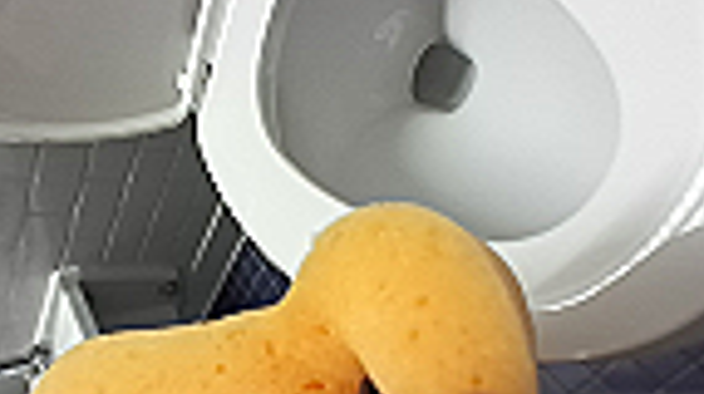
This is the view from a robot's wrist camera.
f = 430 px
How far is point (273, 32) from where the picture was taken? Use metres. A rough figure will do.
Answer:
0.42 metres
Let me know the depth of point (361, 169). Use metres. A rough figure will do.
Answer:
0.50 metres
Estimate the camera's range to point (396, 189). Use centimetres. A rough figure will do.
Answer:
48 centimetres
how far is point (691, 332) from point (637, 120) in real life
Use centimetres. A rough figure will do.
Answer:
10 centimetres
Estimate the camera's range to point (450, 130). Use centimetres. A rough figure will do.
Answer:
52 centimetres
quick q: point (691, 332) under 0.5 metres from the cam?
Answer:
Yes
